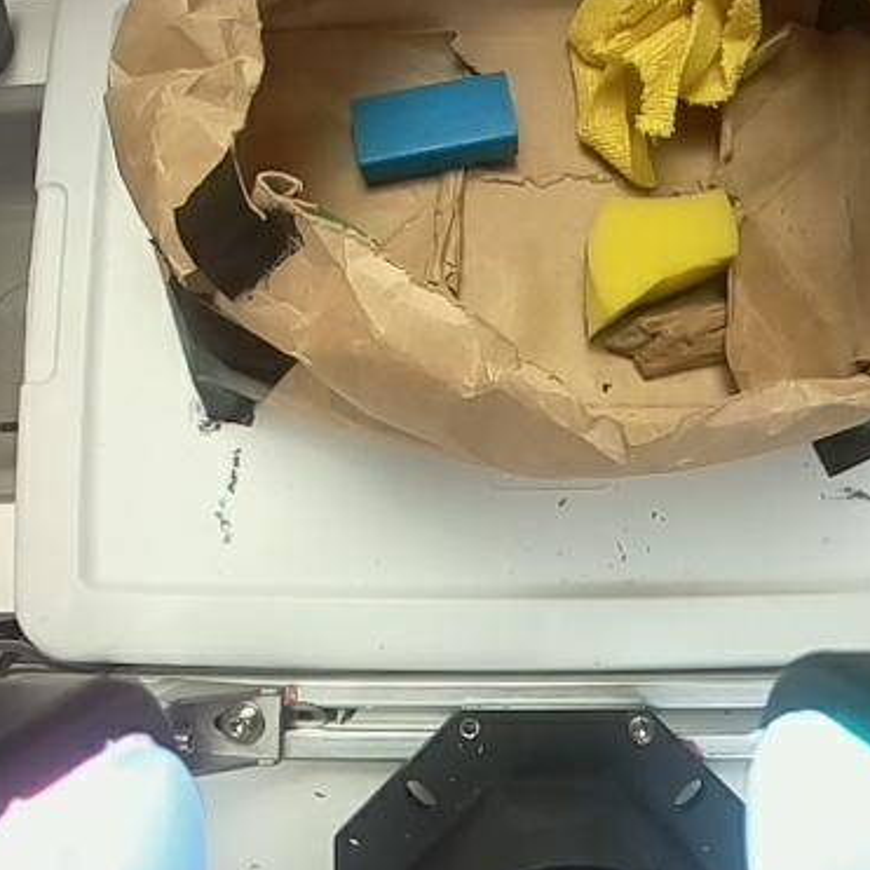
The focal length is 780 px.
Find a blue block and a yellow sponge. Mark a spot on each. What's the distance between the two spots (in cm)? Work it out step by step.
Blue block: at (437, 127), depth ≈ 28.2 cm
Yellow sponge: at (655, 245), depth ≈ 26.8 cm
Difference across the image ≈ 9.0 cm
Depth difference = 28.2 - 26.8 = 1.4 cm
Straight-line distance = √(difference across the image² + depth difference²) = √(9.0² + 1.4²) = 9.1 cm
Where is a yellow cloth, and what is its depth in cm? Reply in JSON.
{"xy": [664, 31], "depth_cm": 26.0}
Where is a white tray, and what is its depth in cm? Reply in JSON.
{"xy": [284, 542], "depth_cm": 28.8}
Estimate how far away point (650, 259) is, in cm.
26.8
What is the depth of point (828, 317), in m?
0.288
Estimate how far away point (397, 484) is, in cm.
28.9
